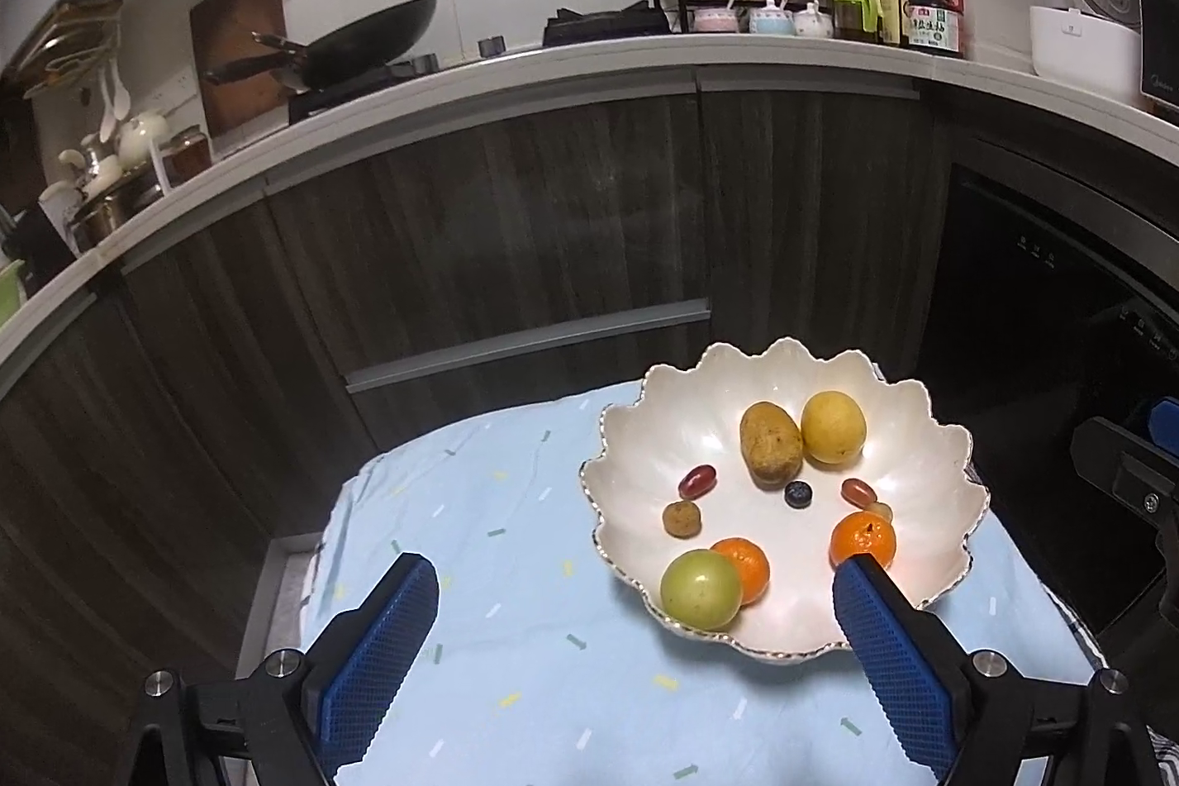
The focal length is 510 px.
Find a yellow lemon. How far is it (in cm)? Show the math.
Location: (832, 427)
Opposite edges: (833, 390), (833, 469)
Size in pixels = 469 - 390 = 79 px
True size ≈ 6.2 cm
Distance from the camera = focal length · true size / size in pixels = 510 · 6.2 / 79 = 40.0 cm
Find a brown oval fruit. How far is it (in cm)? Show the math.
Location: (771, 440)
Opposite edges: (742, 458), (799, 430)
Size in pixels = √((799 - 742)² + (458 - 430)²) = 64 px
True size ≈ 5.1 cm
Distance from the camera = focal length · true size / size in pixels = 510 · 5.1 / 64 = 40.6 cm
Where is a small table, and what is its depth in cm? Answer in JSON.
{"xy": [558, 722], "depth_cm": 27.0}
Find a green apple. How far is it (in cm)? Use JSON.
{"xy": [699, 587], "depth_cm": 26.2}
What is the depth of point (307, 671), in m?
0.063
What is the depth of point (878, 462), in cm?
38.4
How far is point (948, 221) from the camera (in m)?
0.645
